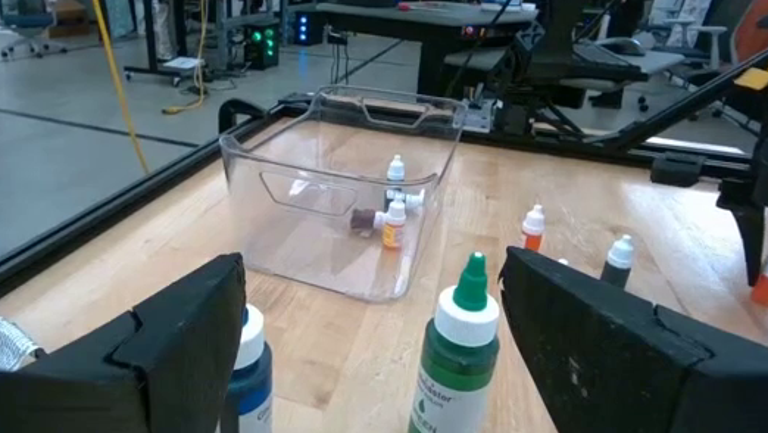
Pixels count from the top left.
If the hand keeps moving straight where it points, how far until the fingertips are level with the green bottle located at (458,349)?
Approximately 7.6 centimetres.
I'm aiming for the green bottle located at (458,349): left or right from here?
Right.
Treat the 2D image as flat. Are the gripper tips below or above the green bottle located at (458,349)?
Above.
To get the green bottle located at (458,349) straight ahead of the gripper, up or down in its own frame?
Down.
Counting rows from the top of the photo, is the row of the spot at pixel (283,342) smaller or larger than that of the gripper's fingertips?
Larger.
